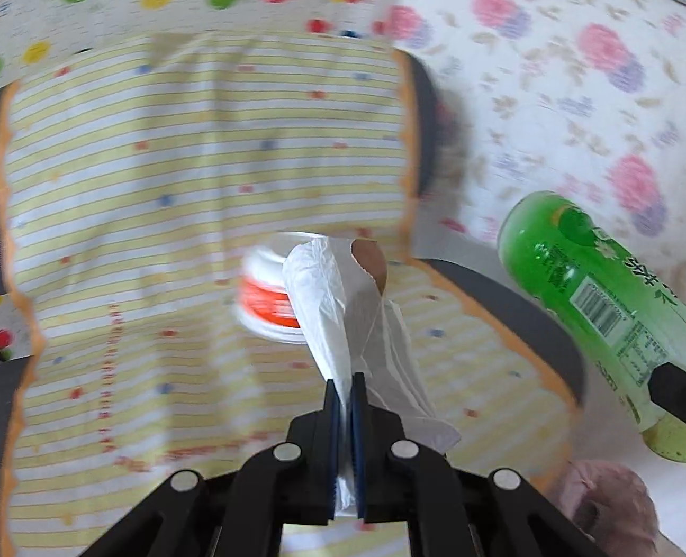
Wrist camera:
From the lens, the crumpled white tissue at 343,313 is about 121 millimeters away.
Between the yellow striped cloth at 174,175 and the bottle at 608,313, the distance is 394 millimeters.
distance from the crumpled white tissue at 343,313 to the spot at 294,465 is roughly 63 millimeters
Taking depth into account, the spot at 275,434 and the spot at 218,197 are 270 millimeters apart.
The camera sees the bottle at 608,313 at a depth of 123 millimeters.
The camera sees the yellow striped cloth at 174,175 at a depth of 314 millimeters.
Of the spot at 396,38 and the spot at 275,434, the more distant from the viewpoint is the spot at 396,38.
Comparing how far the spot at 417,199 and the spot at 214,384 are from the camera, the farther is the spot at 417,199.
